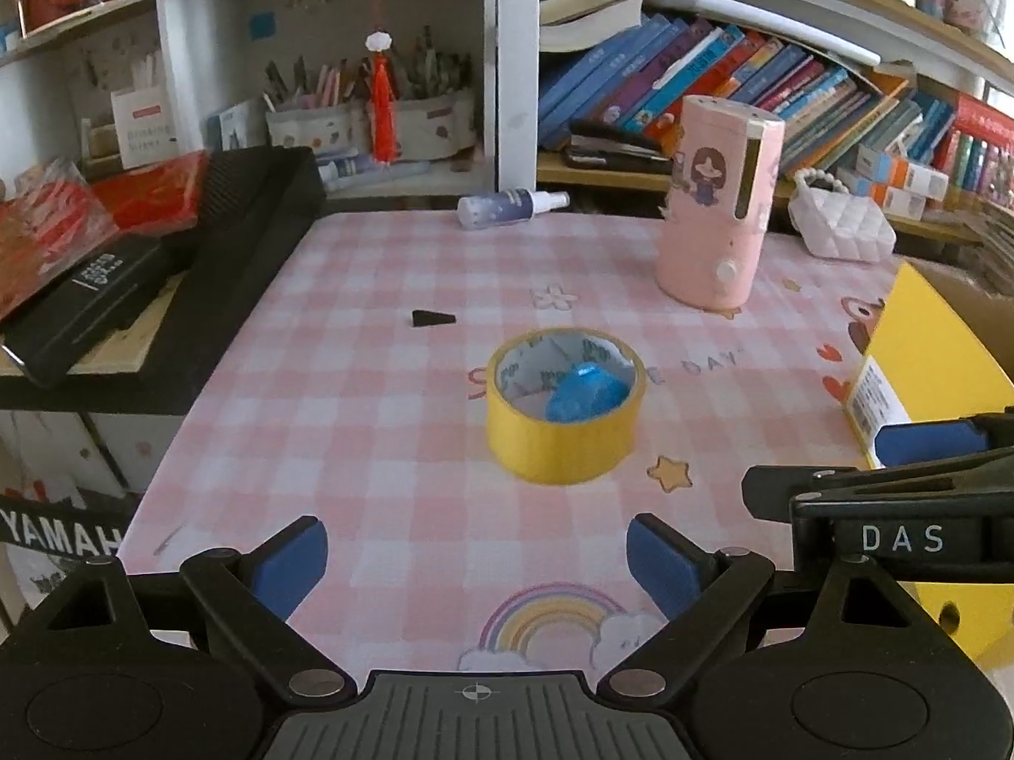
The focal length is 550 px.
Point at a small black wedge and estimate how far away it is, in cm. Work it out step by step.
Position in the image: (431, 320)
Edges: (411, 318), (456, 318)
Span in pixels = 456 − 411 = 45 px
Actual span ≈ 3.3 cm
Depth = focal length × actual span ÷ span in pixels = 550 × 3.3 ÷ 45 = 40.3 cm
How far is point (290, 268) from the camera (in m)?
0.471
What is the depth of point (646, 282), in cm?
44.8
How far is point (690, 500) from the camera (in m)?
0.271
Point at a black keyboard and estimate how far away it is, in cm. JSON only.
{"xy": [243, 231], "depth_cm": 44.1}
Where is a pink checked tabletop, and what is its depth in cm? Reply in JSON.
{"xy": [360, 399], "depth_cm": 33.4}
